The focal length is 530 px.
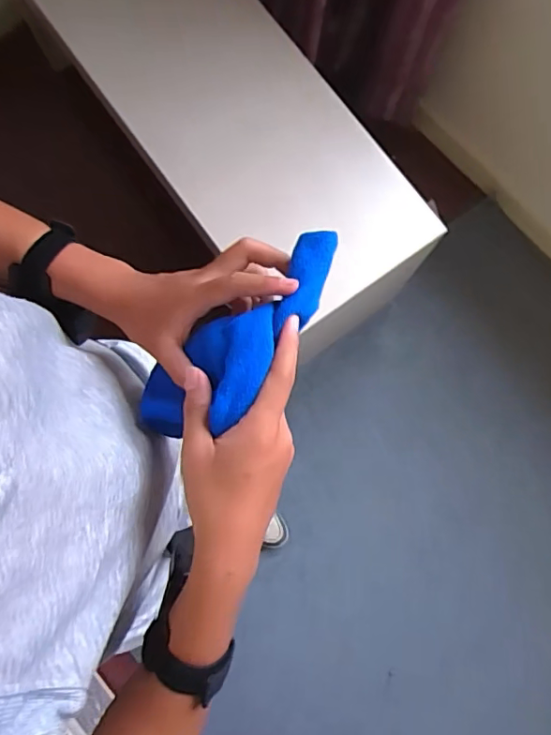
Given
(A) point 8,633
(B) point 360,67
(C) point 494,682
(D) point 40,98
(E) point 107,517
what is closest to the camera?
(A) point 8,633

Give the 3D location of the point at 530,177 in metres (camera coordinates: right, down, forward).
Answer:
(0.740, -0.550, 1.545)

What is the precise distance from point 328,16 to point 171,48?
17.79 inches

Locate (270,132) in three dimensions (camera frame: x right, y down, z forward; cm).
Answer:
(-1.4, -61.9, 140.6)

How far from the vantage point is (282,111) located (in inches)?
53.13

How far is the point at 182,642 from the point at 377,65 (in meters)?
1.63

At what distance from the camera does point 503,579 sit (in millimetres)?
1531

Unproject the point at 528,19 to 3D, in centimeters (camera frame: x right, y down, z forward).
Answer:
(60.9, -83.7, 128.2)

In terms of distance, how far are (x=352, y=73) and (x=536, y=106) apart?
21.02 inches

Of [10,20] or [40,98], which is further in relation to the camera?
[40,98]

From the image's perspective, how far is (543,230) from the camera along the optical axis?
62.90 inches

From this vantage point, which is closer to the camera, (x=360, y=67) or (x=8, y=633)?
(x=8, y=633)

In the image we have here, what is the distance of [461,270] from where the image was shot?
172.3cm

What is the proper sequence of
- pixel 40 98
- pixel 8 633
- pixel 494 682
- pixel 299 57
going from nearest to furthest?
1. pixel 8 633
2. pixel 299 57
3. pixel 494 682
4. pixel 40 98

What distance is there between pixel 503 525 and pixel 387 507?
348mm

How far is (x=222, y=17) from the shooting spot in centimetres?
131.5

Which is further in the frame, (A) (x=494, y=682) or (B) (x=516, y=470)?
(B) (x=516, y=470)

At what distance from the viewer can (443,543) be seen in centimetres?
157.1

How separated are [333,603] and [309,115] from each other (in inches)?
50.23

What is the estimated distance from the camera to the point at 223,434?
36.3 cm

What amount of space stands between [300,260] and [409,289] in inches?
51.32

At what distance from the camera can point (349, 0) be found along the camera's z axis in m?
1.47

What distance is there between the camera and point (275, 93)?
134.0cm
